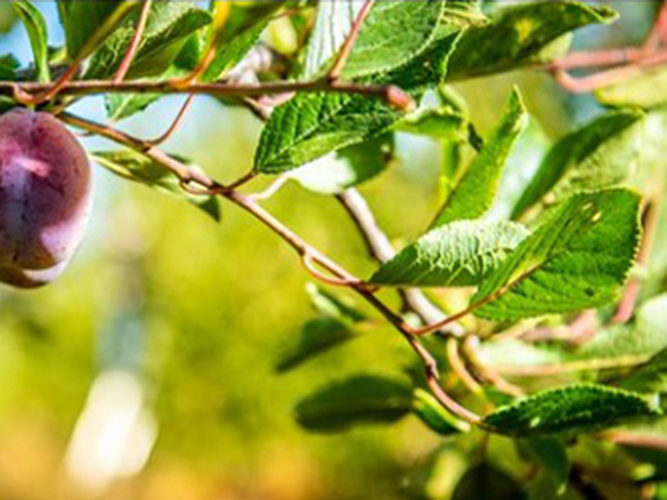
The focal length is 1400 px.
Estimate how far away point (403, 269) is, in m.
0.390
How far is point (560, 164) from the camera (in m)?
0.510
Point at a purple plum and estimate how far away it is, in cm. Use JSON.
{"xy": [22, 198], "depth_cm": 37.4}
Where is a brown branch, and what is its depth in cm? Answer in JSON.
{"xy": [291, 242], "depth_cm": 39.8}
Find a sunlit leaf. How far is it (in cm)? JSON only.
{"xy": [570, 411], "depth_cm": 39.3}
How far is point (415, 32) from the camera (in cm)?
35.6
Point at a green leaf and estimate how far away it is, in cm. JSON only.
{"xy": [341, 116], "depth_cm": 37.6}
